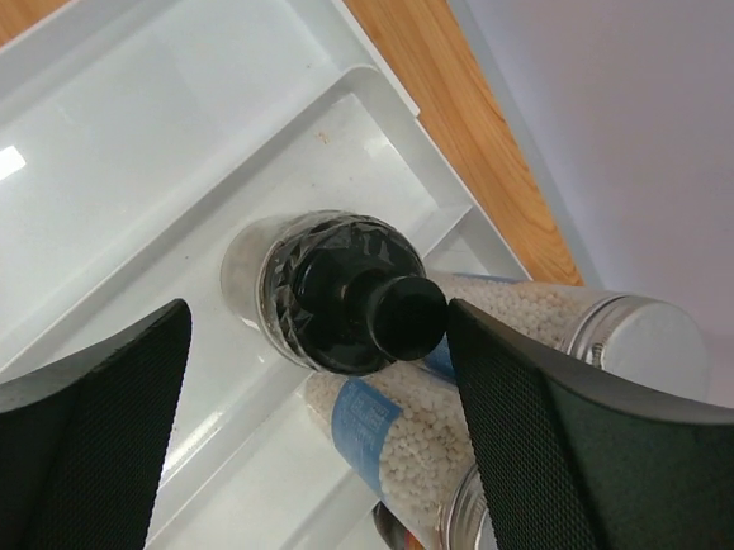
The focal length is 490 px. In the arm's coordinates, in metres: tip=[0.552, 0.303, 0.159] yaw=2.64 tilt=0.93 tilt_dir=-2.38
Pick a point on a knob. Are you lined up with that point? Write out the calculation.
Knob: at (347, 290)
Where the gripper would land if lowered straight down: (309, 307)
Error right in the picture ≈ 0.007 m
Error up in the picture ≈ 0.006 m
Picture right, in the arm's axes = (cos(yaw), sin(yaw)) = (cos(2.64), sin(2.64)) = (-0.877, 0.481)
Picture up, in the arm's axes = (-sin(yaw), cos(yaw)) = (-0.481, -0.877)
Move = error right × picture right + error up × picture up = 0.007 × (-0.877, 0.481) + 0.006 × (-0.481, -0.877) = (-0.009, -0.002) m
Goal = tip + move = (0.552, 0.303) + (-0.009, -0.002) = (0.543, 0.301) m
Length of the move = √((-0.009)² + (-0.002)²) = 0.009 m
Lined up (within 0.02 m)? 0.009 < 0.02, so yes
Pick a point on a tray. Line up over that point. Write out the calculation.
Tray: at (113, 107)
Where the gripper would land if lowered straight down: (309, 307)
Error right in the picture ≈ -0.060 m
Error up in the picture ≈ 0.089 m
Picture right, in the arm's axes = (cos(yaw), sin(yaw)) = (cos(2.64), sin(2.64)) = (-0.877, 0.481)
Picture up, in the arm's axes = (-sin(yaw), cos(yaw)) = (-0.481, -0.877)
Move = error right × picture right + error up × picture up = -0.060 × (-0.877, 0.481) + 0.089 × (-0.481, -0.877) = (0.010, -0.107) m
Goal = tip + move = (0.552, 0.303) + (0.010, -0.107) = (0.562, 0.196) m
Length of the move = √(0.010² + (-0.107)²) = 0.107 m
Lined up before moving (within 0.02 m)? 0.107 ≥ 0.02, so no
